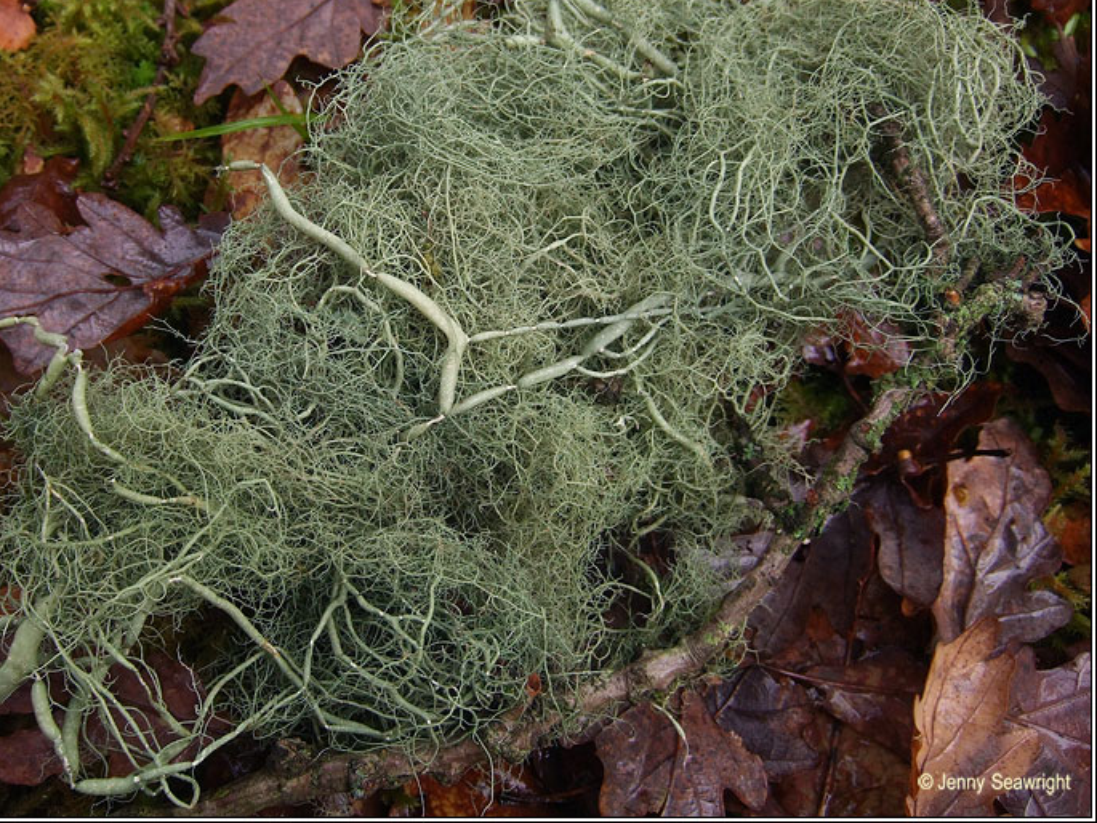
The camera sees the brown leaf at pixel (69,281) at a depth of 29.3 centimeters.
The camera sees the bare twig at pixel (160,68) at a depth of 32.0 centimeters.
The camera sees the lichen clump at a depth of 26.7 centimeters.
